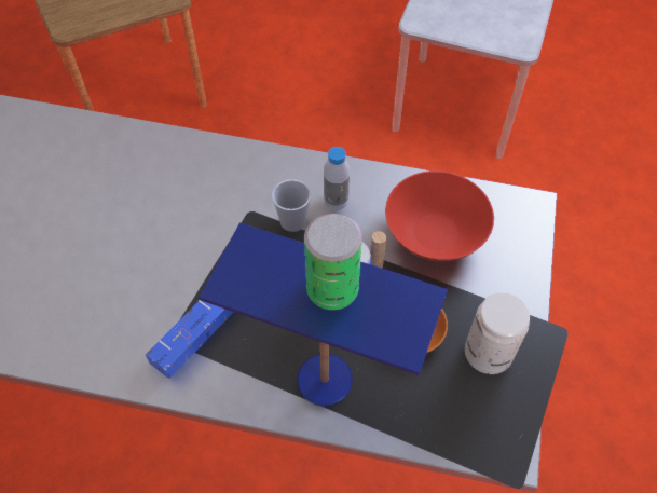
[INFO] the bowl located at column 439, row 216 distance from the box located at column 186, row 337: 0.5 meters
[INFO] the cup located at column 291, row 200 depth value: 1.3 meters
[INFO] Distance (the cylinder located at column 378, row 248, the cup located at column 291, row 200): 0.2 meters
[INFO] nearer of the surface at column 612, row 188 and the cylinder located at column 378, row 248: The cylinder located at column 378, row 248
[INFO] Distance (the surface at column 612, row 188, the surface at column 496, row 359): 1.6 meters
[INFO] depth of the surface at column 331, row 127: 2.7 meters
[INFO] the surface at column 319, row 387-the bowl located at column 439, row 216 closer to camera: The surface at column 319, row 387
